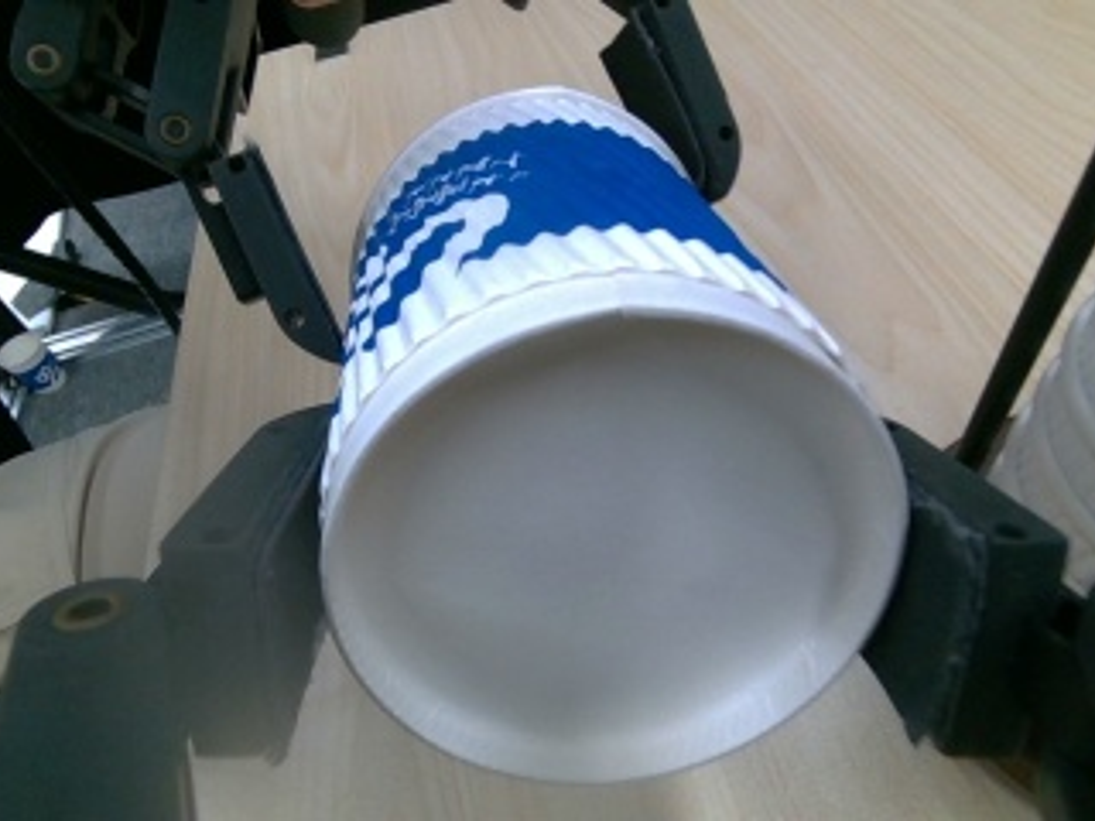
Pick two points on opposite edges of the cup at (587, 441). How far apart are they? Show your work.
Physical size ≈ 5.5 cm
Opposite edges: (344, 652), (774, 280)
Apparent size = sqrt((774 - 344)^2 + (652 - 280)^2) = 569 px
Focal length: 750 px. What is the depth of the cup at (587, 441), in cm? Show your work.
Depth = focal length * physical size / apparent size = 750 * 5.5 / 569 = 7.2 cm
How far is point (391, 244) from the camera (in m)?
0.086
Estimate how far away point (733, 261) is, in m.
0.070
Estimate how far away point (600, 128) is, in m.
0.096
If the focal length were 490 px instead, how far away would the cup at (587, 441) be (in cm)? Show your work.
Depth = focal length * physical size / apparent size = 490 * 5.5 / 569 = 4.7 cm
